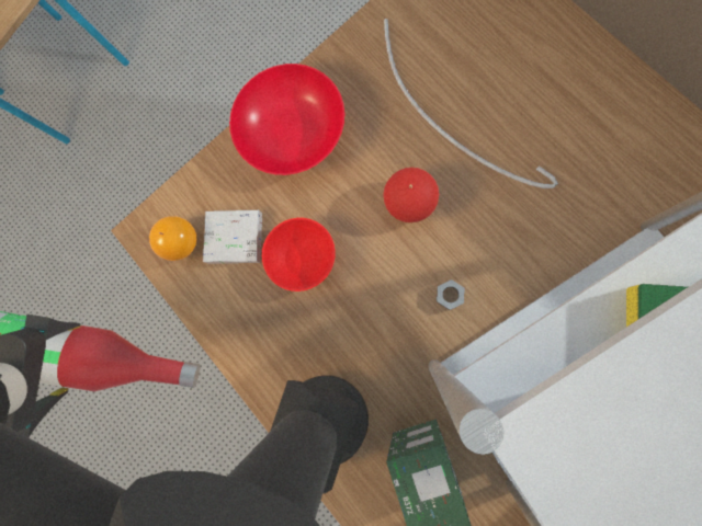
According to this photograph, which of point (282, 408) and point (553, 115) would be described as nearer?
point (282, 408)

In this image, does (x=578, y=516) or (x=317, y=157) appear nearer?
(x=578, y=516)

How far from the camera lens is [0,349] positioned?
0.468 meters

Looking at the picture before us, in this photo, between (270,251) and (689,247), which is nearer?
(689,247)

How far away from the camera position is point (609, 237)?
0.730 metres

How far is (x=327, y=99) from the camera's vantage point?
2.608 ft

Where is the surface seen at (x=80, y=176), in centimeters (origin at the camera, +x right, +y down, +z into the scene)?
(-103.1, -32.8, 189.0)

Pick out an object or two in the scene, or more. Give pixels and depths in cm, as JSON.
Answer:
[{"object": "bowl", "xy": [286, 118], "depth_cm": 82.0}, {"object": "nut", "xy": [456, 288], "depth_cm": 72.7}, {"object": "bottle", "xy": [101, 359], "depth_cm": 58.3}]

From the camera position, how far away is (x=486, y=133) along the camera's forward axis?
0.777m

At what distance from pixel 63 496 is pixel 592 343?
42.4cm

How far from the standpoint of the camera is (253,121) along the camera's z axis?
813 millimetres

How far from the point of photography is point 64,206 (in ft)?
6.167

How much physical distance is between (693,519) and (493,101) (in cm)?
68.9

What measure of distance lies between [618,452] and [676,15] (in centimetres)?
68.9

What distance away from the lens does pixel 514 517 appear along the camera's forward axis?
2.263ft

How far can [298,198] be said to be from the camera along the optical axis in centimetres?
80.0

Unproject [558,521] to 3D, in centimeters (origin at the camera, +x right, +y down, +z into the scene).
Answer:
(8.8, 10.9, 20.9)

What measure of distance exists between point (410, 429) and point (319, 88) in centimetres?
54.3
